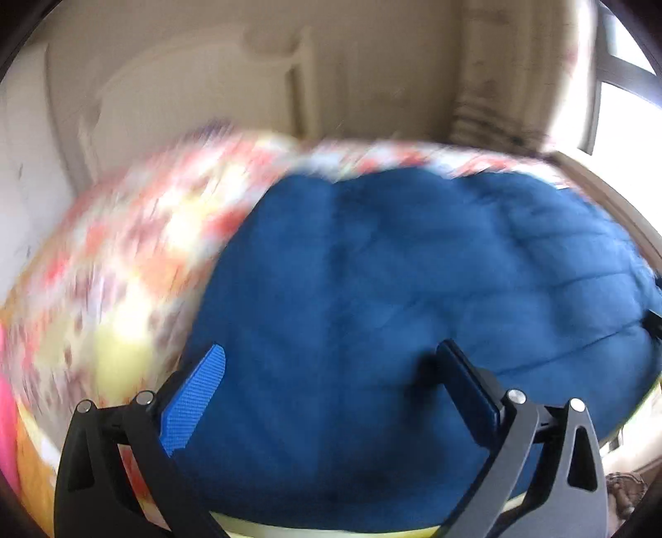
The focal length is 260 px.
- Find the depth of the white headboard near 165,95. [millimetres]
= 854
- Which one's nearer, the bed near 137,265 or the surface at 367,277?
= surface at 367,277
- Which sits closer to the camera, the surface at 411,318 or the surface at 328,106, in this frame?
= surface at 411,318
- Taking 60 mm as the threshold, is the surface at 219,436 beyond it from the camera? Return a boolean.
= True
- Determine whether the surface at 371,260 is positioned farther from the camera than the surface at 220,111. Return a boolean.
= False
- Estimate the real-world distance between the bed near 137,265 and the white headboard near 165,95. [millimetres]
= 1271
